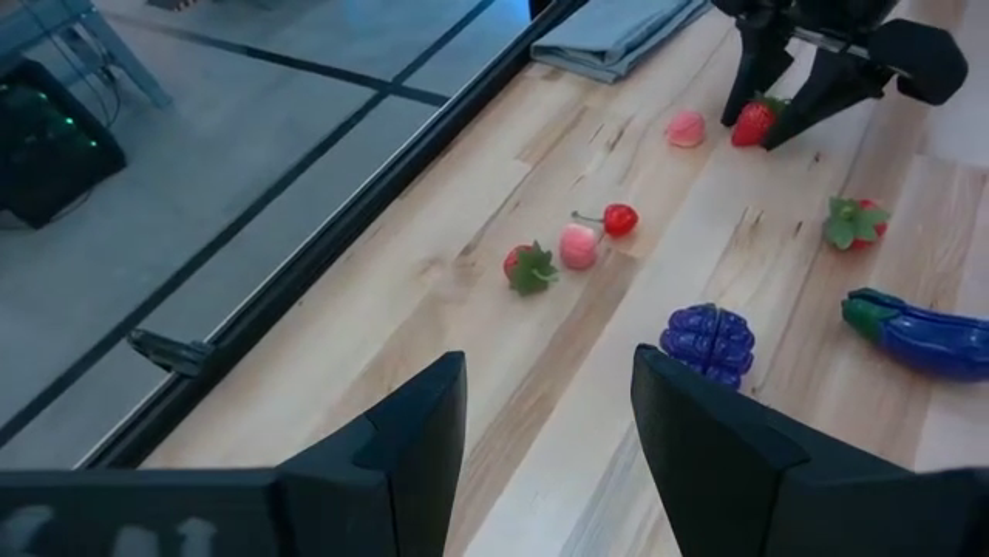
If I want the fingers aimed exactly at the red strawberry at [754, 119], how do I shift them without going forward? Answer in a sentence.
Go 18.9 cm to the right and 4.3 cm up.
After a 20 cm push forward along its pointing axis, is the end effector still shy of the red strawberry at [754, 119]? (yes/no)
yes
